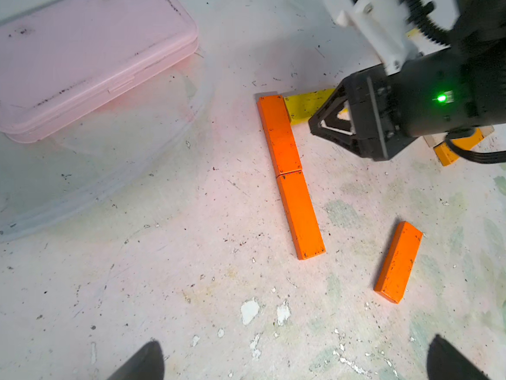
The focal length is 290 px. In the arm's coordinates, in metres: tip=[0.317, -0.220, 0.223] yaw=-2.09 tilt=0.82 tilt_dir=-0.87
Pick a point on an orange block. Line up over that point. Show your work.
Orange block: at (397, 266)
Where the gripper would land: (222, 297)
Error right in the image ≈ 0.197 m
Error up in the image ≈ 0.026 m
Image right, in the arm's axes = (cos(yaw), sin(yaw)) = (cos(-2.09), sin(-2.09)) = (-0.496, -0.868)
Image up, in the arm's axes = (-sin(yaw), cos(yaw)) = (0.868, -0.496)
Move = error right × image right + error up × image up = 0.197 × (-0.496, -0.868) + 0.026 × (0.868, -0.496) = (-0.075, -0.184) m
New position = tip + move = (0.317, -0.220) + (-0.075, -0.184) = (0.242, -0.404) m
Distance to move = √((-0.075)² + (-0.184)²) = 0.199 m
Lined up before moving (within 0.02 m)? 0.199 ≥ 0.02, so no
